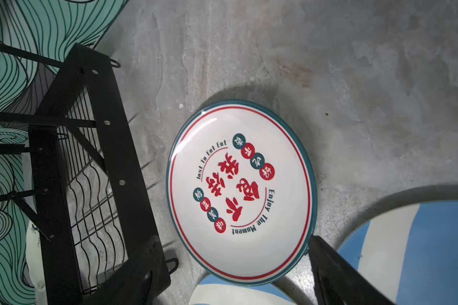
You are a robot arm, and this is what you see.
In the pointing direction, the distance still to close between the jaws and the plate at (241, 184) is 0.119 m.
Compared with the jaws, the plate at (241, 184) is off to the right.
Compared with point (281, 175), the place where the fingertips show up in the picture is lower.
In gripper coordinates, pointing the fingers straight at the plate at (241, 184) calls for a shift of 0.012 m right and 0.055 m down.
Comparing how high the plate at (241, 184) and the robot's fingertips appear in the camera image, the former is higher.
